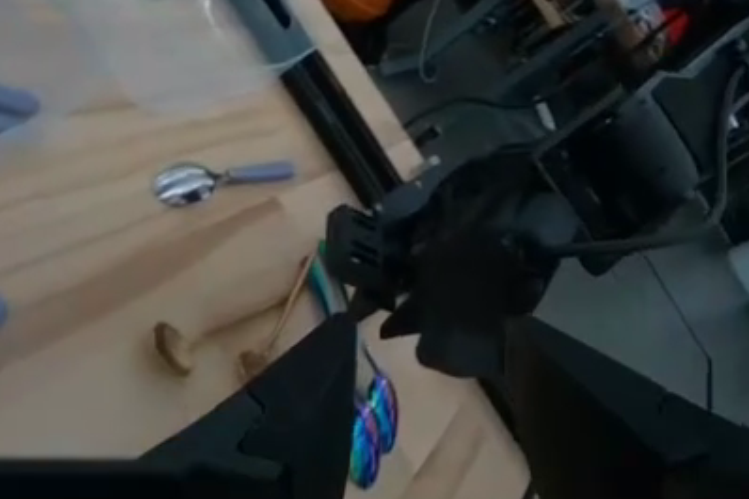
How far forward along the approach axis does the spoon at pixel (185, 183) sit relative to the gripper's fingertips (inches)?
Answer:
15.2 in.
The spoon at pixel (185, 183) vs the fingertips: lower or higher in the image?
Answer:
Higher.
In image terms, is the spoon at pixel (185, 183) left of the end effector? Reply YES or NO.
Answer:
YES.
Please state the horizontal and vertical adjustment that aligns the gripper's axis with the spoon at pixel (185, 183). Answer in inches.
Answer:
6.8 in to the left, then 2.8 in down.
